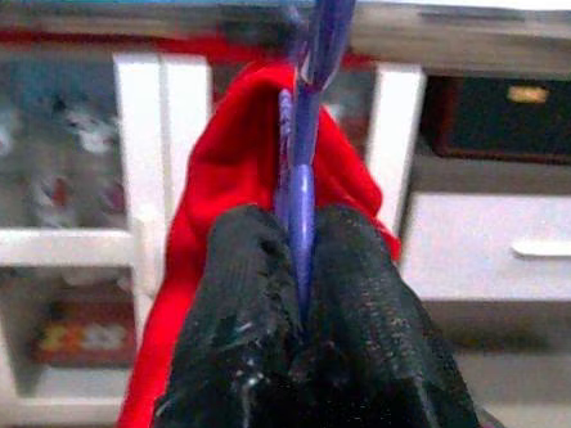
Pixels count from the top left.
Need depth of the point at (380, 342) from the camera. I need it in millimetres.
~63 millimeters

Please tell me the depth of the white cabinet @ (40, 208) as seen from the camera. I need it in millimetres.
~854 millimeters

Which is the far one, the red garment @ (230, 194) or the point at (538, 280)?
the point at (538, 280)

From this vantage point, how far off is the point at (264, 88), in millimetres?
~134 millimeters

From where this photo was taken, how far away is the point at (111, 341), in millimetres?
~1011 millimeters

Kindly provide the distance between the red garment @ (230, 194) and the white cabinet @ (40, 208). I need it in millimetres.
~812 millimeters

Let me know the depth of the point at (449, 202). I need it in millimetres.
~831 millimeters

